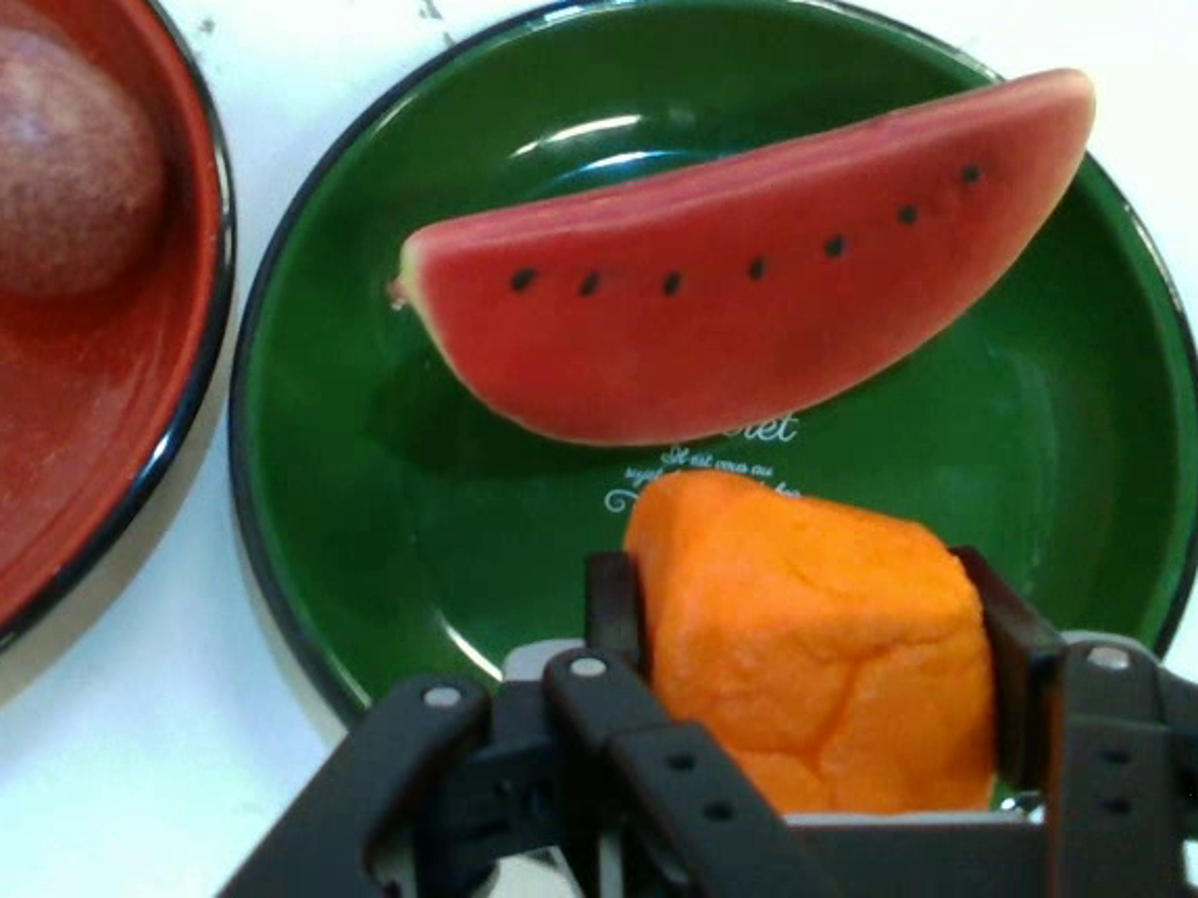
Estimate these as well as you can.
- If I'm looking through this camera, how far away is the red plate located at (38, 417) (millimetres)? A rough figure will do.
- Close to 320 millimeters.
- Need the farther of the green plate located at (421, 532) and the orange block-shaped fruit from the camera.
- That would be the green plate.
- Kindly provide the distance between the watermelon slice located at (717, 294) and the orange block-shaped fruit located at (815, 628). [millimetres] A rough figure will do.
- Best guess: 130 millimeters.
- how long the watermelon slice is (millimetres)? A rough figure will do.
- Best guess, 139 millimeters.
